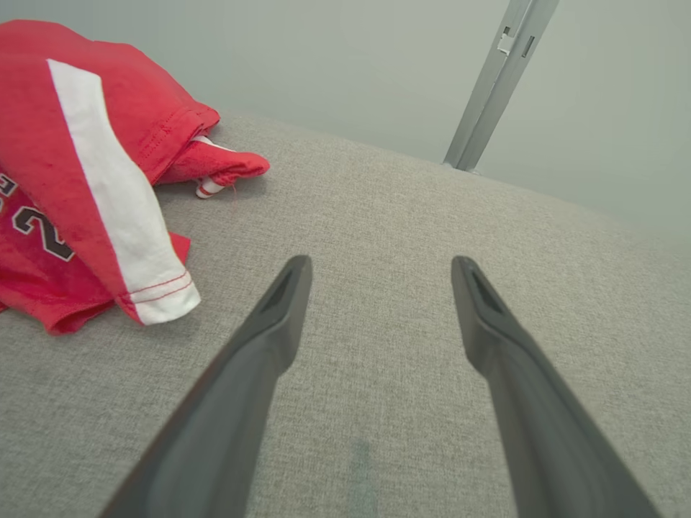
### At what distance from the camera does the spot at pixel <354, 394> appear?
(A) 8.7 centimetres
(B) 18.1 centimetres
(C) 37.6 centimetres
(B) 18.1 centimetres

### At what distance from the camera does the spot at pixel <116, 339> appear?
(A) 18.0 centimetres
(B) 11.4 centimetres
(A) 18.0 centimetres

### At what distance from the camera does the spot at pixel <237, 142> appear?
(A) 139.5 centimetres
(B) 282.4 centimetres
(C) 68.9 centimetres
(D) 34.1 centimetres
(D) 34.1 centimetres

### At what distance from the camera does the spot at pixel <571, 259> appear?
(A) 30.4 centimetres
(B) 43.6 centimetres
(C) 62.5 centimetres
(A) 30.4 centimetres

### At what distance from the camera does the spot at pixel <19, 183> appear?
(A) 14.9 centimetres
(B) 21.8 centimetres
(A) 14.9 centimetres

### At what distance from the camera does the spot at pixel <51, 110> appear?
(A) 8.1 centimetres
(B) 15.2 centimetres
(B) 15.2 centimetres

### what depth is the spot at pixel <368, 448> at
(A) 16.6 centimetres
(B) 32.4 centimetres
(A) 16.6 centimetres

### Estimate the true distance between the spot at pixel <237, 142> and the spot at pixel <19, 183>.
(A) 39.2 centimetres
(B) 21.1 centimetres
(B) 21.1 centimetres

